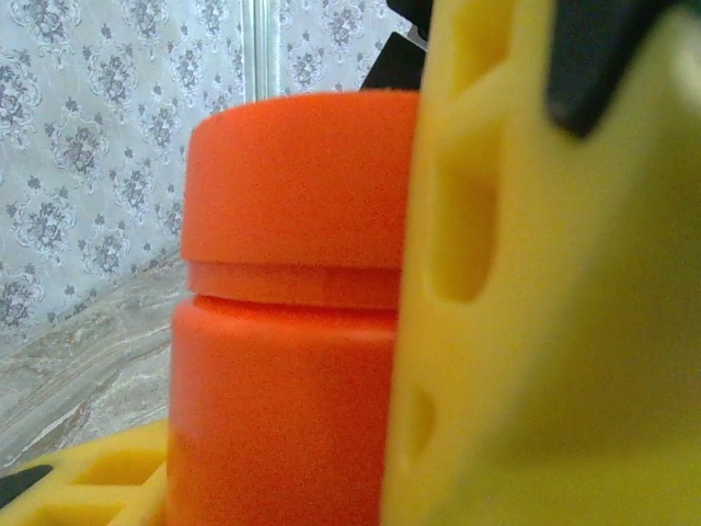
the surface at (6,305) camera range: 16.7 inches.
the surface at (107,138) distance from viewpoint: 19.0 inches.
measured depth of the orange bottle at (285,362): 1.7 inches.
